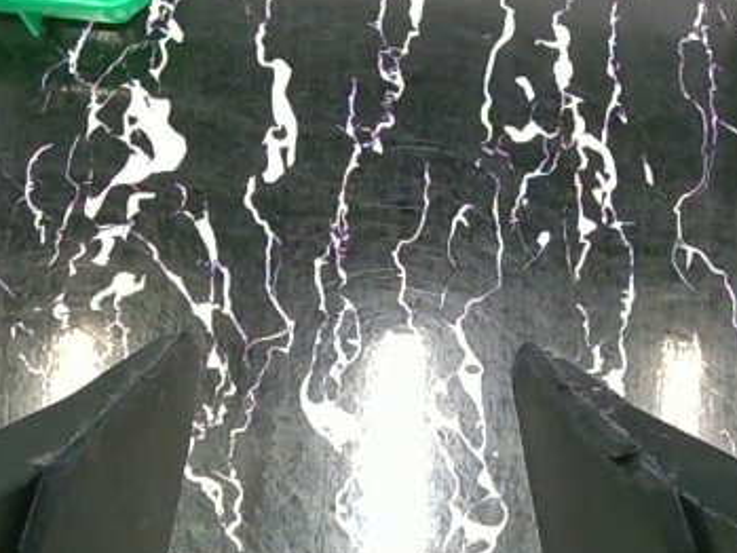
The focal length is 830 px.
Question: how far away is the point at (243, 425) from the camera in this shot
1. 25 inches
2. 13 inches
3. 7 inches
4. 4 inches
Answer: 2.

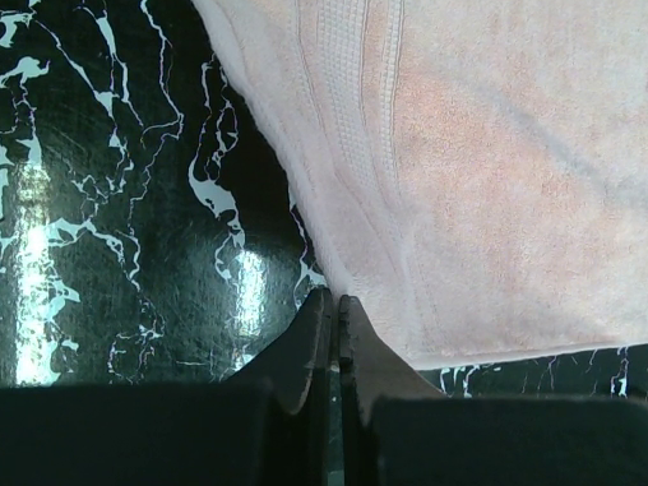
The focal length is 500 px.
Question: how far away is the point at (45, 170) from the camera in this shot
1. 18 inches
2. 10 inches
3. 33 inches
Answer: 2.

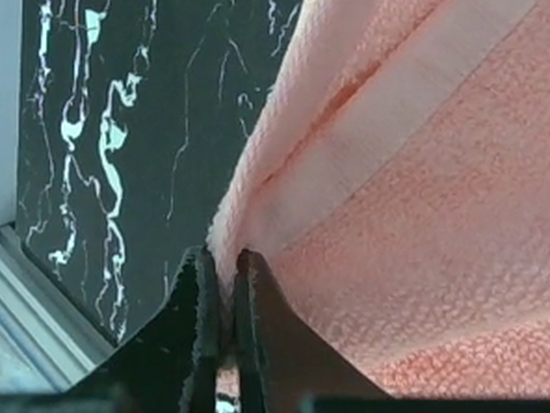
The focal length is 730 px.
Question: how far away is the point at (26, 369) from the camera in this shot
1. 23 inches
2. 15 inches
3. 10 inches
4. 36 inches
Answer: 1.

